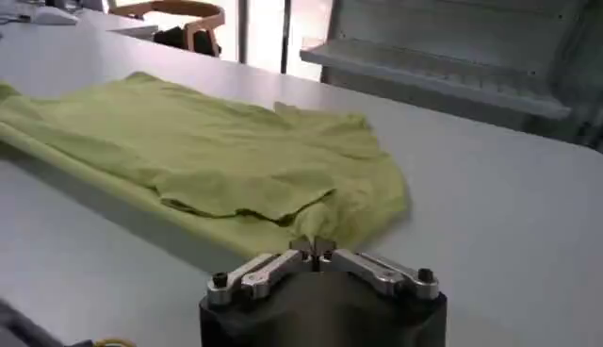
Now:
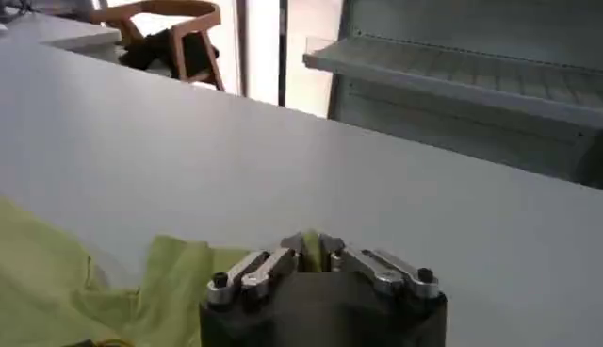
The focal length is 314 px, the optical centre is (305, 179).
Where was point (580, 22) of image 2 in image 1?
[508, 35]
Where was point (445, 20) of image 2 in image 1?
[412, 29]
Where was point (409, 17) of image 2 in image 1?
[384, 25]
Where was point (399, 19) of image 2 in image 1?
[376, 27]
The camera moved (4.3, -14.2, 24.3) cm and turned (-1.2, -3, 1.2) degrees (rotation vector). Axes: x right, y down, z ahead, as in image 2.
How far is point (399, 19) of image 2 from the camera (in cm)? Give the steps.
Match in image 1: (376, 27)
Lens distortion: small
With the camera's turn undone = (376, 27) rotated by (1.2, 3, -1.2) degrees = (391, 15)
Disparity in x = 391 - 399 = -8 px, too small to triangulate
Depth by eye ~ 101.3 cm
